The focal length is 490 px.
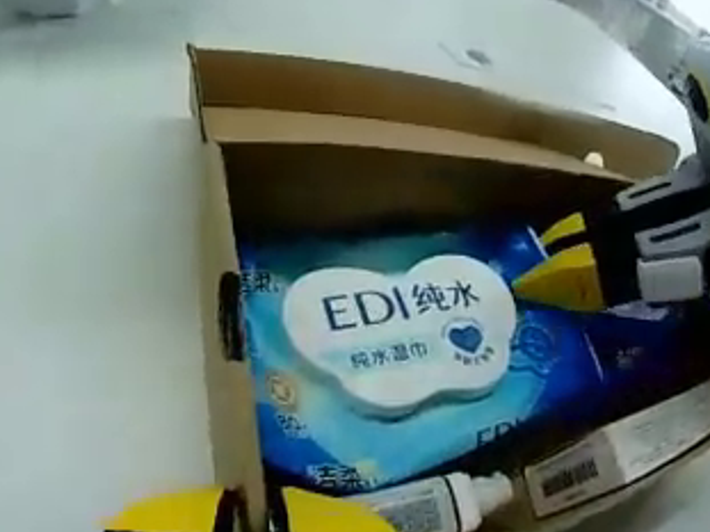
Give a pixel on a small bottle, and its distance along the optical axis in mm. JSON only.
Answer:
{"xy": [444, 510], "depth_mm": 167}

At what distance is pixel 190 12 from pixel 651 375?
1.680 feet

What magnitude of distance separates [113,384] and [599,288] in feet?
0.74

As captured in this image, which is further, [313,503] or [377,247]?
[377,247]

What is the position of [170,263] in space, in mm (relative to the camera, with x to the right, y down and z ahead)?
(-95, -1, 237)

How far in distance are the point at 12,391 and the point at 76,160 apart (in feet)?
0.52

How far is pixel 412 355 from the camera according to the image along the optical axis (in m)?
0.19

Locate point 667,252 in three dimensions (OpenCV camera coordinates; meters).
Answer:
(0.139, -0.006, 0.179)

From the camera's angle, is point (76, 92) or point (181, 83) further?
point (181, 83)

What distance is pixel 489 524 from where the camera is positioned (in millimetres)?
189

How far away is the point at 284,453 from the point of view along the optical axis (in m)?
0.15

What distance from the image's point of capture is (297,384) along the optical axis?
17.7cm

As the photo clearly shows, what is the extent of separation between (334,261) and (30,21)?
42.7cm

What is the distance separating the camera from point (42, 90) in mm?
299

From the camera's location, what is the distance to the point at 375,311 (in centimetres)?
20.5

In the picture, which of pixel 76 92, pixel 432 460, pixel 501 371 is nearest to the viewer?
pixel 432 460

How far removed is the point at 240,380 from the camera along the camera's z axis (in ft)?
0.39

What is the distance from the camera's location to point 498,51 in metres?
0.60
